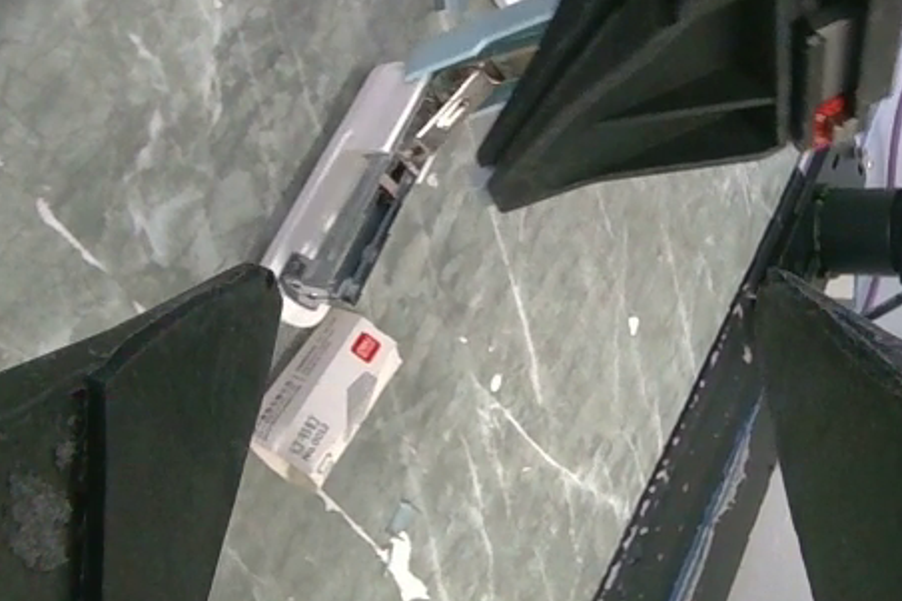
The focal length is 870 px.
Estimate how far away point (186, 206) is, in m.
0.272
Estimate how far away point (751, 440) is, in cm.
54.5
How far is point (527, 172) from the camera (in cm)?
23.0
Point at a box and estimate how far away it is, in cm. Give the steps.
Pixel: (328, 386)
Edges: (274, 470), (369, 323)
Apparent span = √((369 - 274)² + (470 - 323)²) = 175 px
Physical span ≈ 5.7 cm
Distance from the camera = focal length · physical span / apparent span = 870 · 5.7 / 175 = 28.3 cm
